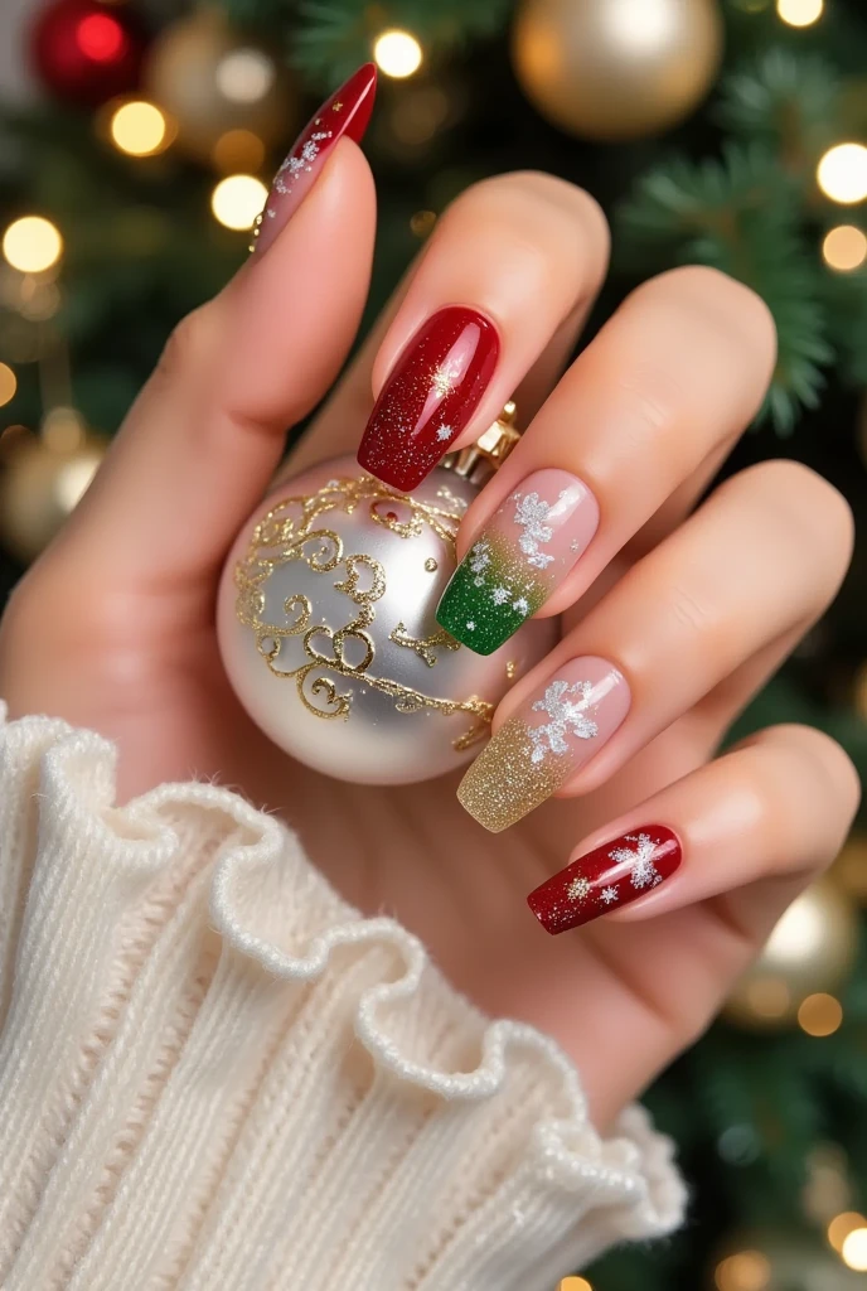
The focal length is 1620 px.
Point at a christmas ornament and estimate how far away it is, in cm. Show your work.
Position in the image: (366, 624)
Edges: (344, 459), (383, 782)
Size in the image = sqrt((383 - 344)^2 + (782 - 459)^2) = 325 px
Actual size ≈ 4.2 cm
Distance from the camera = focal length * actual size / size in the image = 1620 * 4.2 / 325 = 20.9 cm
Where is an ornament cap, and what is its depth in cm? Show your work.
Position in the image: (487, 448)
Edges: (455, 474), (517, 415)
Size in the image = sqrt((517 - 455)^2 + (474 - 415)^2) = 86 px
Actual size ≈ 1.2 cm
Distance from the camera = focal length * actual size / size in the image = 1620 * 1.2 / 86 = 22.6 cm
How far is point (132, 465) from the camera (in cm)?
23.6
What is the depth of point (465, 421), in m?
0.214
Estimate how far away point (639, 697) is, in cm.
21.6
